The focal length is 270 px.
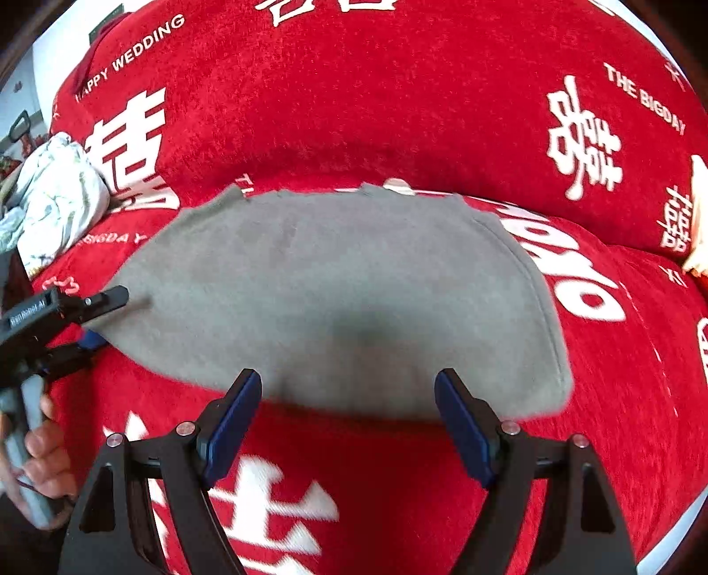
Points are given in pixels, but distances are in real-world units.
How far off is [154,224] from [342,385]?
482mm

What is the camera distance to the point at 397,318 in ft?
0.632

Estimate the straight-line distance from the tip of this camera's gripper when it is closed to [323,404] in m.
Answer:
0.037

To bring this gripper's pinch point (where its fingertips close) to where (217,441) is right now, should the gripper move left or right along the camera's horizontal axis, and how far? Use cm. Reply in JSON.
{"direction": "left", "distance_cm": 3.9}

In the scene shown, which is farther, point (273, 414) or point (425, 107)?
point (425, 107)

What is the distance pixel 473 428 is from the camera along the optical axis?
0.071 metres

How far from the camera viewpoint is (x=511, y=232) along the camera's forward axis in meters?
0.289

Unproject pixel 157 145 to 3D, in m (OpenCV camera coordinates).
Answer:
(-0.367, -0.304, 0.367)

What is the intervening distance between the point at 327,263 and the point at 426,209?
5.76 inches

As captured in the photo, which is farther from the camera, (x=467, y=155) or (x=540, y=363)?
(x=467, y=155)

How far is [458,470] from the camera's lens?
123 mm

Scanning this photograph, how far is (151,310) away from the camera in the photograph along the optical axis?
8.06 inches

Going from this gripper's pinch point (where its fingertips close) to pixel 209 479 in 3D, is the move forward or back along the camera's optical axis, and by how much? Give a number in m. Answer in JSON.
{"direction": "back", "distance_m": 0.073}

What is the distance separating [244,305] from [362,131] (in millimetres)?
269

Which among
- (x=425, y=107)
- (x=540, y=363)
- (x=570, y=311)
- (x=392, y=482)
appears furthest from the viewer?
(x=425, y=107)

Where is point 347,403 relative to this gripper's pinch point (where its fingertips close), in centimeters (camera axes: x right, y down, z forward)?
(-0.1, 2.3, 2.4)

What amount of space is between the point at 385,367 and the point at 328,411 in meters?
0.045

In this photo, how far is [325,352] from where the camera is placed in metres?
0.177

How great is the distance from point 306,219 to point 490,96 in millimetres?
300

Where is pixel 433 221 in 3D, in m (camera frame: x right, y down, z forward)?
(0.095, -0.089, 0.280)

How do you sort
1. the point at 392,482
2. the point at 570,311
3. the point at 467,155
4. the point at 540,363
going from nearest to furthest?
the point at 392,482 < the point at 540,363 < the point at 570,311 < the point at 467,155

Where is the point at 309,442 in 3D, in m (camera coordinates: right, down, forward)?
(-0.021, 0.079, 0.139)

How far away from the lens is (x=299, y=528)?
10.9cm

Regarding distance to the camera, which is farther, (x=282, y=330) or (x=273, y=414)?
(x=282, y=330)

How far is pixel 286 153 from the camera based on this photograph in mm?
346

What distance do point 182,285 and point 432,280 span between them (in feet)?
0.736

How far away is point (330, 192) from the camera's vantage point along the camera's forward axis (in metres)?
0.361
